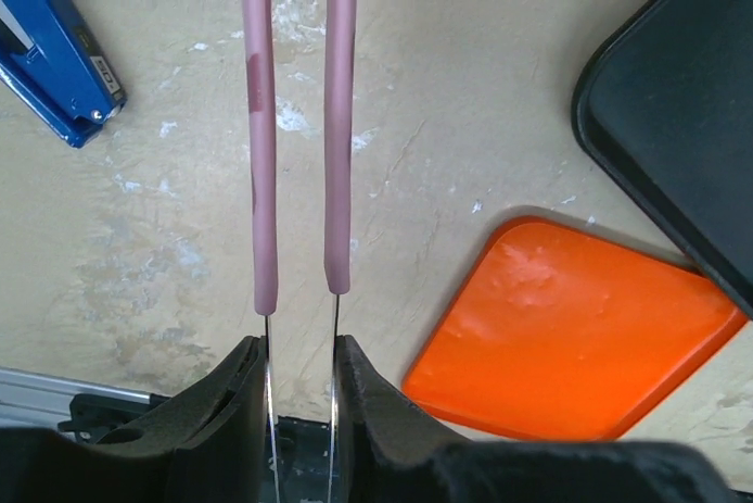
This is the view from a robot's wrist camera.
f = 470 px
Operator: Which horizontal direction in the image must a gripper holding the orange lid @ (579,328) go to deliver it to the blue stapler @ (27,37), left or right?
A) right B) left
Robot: B) left
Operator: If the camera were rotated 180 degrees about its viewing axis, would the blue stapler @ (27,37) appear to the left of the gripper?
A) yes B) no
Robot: B) no
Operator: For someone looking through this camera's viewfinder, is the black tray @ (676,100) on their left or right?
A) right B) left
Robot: A) right
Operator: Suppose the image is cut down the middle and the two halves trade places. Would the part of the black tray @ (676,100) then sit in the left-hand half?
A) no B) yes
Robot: B) yes
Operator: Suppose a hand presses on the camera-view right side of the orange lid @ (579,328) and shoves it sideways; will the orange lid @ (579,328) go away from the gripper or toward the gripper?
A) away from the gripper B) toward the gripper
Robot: B) toward the gripper
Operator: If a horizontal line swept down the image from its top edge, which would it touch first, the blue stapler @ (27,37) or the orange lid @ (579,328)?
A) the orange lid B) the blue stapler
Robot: B) the blue stapler
